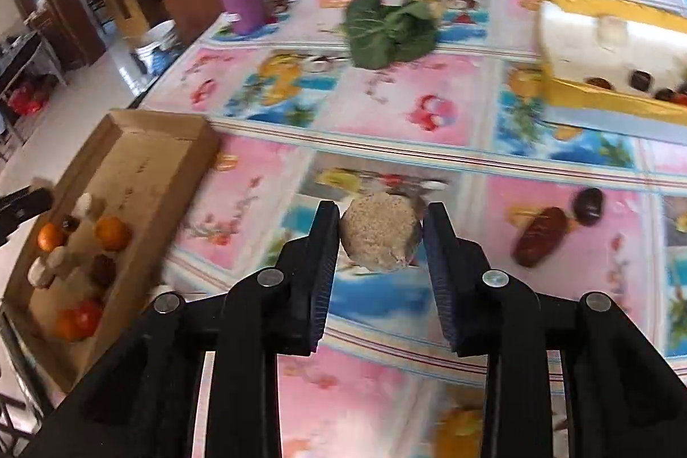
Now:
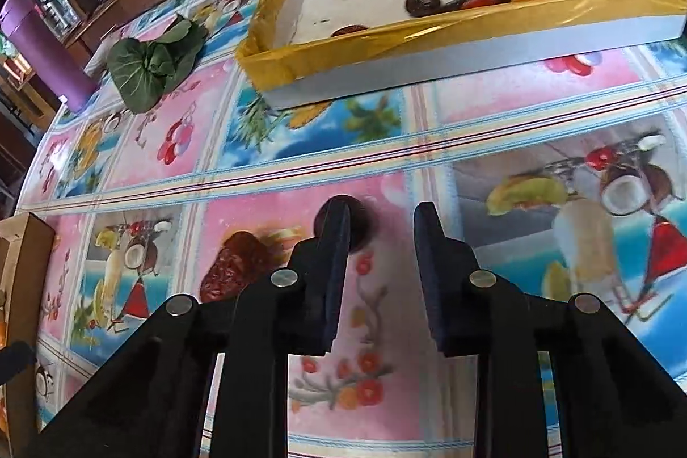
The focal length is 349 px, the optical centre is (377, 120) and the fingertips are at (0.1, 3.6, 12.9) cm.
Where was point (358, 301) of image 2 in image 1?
[612, 266]
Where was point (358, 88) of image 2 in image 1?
[608, 127]
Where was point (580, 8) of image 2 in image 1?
out of view
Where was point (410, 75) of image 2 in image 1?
[637, 131]
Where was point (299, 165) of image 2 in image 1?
[571, 169]
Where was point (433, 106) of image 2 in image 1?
[649, 156]
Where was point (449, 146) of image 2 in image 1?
[660, 184]
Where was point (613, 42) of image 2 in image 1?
out of view
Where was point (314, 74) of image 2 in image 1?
[594, 109]
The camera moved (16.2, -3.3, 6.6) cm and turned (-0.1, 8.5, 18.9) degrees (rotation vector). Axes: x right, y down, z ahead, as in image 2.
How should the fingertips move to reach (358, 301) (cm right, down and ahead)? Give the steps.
Same point in image 1: (612, 266)
Lens distortion: too large to triangulate
Depth by eye ~ 13.7 cm
Right of the camera ~ -0.8 cm
Down from the camera ~ 7.9 cm
From the fingertips = (right, down, depth) - fingertips = (-0.8, 7.9, 13.7) - (0.1, 3.6, 12.9) = (-0.9, 4.3, 0.8) cm
If I closed now, would that point be between the fingertips? no
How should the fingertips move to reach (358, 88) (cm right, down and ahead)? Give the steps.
Same point in image 1: (608, 127)
Lens distortion: too large to triangulate
Depth by eye ~ 20.8 cm
Right of the camera = (x - centre x) * depth / focal length = (358 - 377) * 20.8 / 349 = -1.1 cm
Down from the camera = (y - centre y) * depth / focal length = (88 - 120) * 20.8 / 349 = -1.9 cm
From the fingertips = (right, down, depth) - fingertips = (-1.1, -1.9, 20.8) - (0.1, 3.6, 12.9) = (-1.2, -5.5, 7.9) cm
If I closed now, would that point be between the fingertips? no
